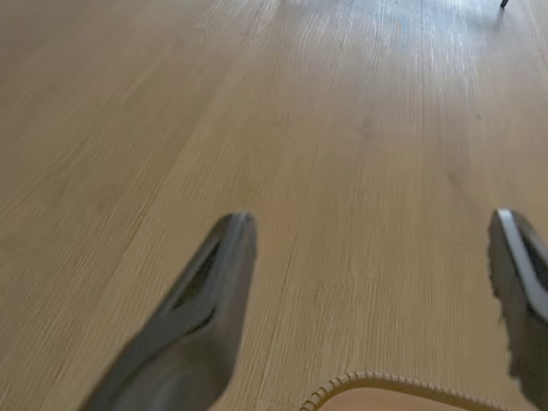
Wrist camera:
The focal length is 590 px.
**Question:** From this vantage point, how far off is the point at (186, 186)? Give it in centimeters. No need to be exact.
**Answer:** Roughly 83 cm.

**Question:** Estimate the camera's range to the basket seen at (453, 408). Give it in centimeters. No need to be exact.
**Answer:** Roughly 49 cm.

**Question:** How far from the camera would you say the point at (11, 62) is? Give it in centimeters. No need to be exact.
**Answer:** Roughly 93 cm.

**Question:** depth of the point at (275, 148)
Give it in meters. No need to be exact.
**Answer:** Roughly 0.92 m.

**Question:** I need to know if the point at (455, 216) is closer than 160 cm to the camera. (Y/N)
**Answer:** Y.

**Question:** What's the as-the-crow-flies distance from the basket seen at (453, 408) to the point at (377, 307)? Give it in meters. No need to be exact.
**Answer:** Roughly 0.26 m.

